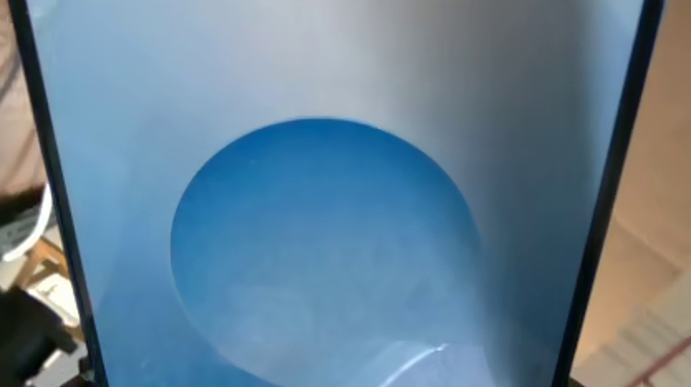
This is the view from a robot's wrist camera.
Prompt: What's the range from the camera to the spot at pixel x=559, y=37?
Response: About 0.066 m

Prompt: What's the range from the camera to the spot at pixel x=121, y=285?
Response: About 0.079 m

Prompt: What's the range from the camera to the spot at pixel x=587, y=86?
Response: About 0.068 m

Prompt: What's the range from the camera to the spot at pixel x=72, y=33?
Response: About 0.067 m

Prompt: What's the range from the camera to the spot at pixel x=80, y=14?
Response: About 0.066 m

